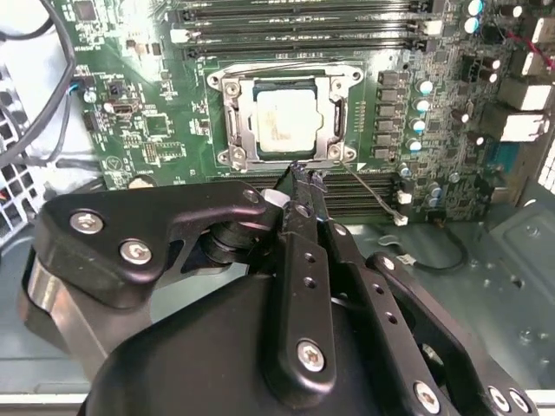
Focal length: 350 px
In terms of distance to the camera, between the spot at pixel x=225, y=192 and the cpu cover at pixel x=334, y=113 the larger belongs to the cpu cover at pixel x=334, y=113.
